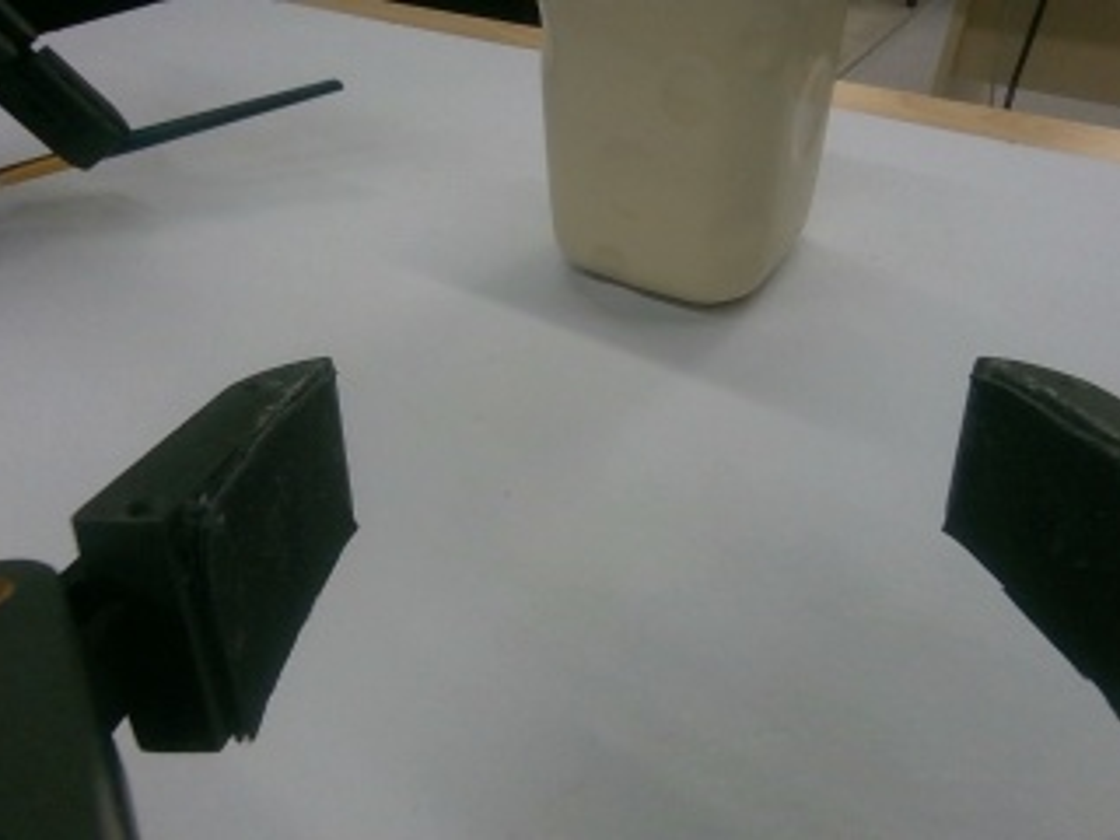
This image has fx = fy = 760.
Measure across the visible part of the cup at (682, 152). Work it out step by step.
Real span ≈ 9.4 cm
Edges: (547, 152), (820, 152)
Span in pixels = 820 - 547 = 273 px
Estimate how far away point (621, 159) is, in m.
0.240
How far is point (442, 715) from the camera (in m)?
0.164
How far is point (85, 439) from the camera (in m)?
0.230
